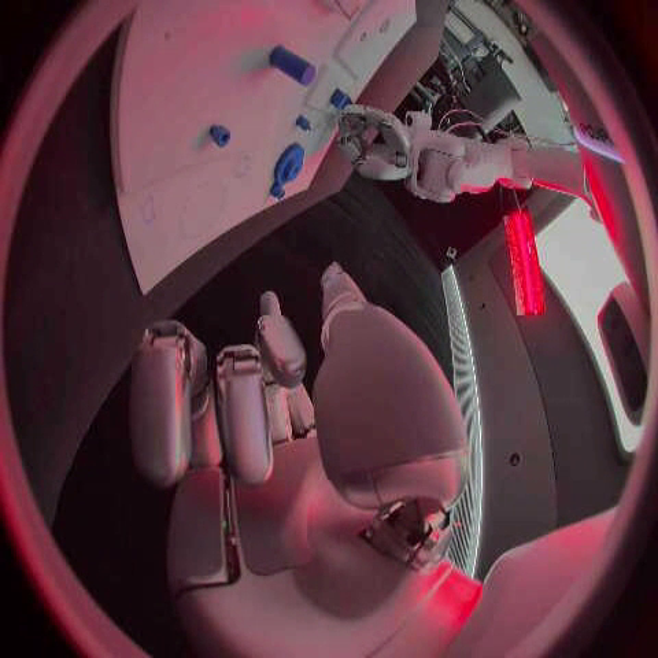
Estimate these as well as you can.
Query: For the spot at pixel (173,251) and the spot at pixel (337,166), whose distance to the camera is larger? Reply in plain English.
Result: Of the two, the spot at pixel (173,251) and the spot at pixel (337,166), the farther is the spot at pixel (337,166).
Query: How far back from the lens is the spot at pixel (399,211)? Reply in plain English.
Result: Measured from the camera, the spot at pixel (399,211) is 2.23 meters away.
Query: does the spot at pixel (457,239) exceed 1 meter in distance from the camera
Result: Yes.
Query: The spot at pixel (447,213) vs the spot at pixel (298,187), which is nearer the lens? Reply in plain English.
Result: In this photo, of the spot at pixel (447,213) and the spot at pixel (298,187), the one closer to the camera is the spot at pixel (298,187).
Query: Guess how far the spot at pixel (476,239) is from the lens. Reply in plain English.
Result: The spot at pixel (476,239) has a depth from the camera of 2.03 meters.
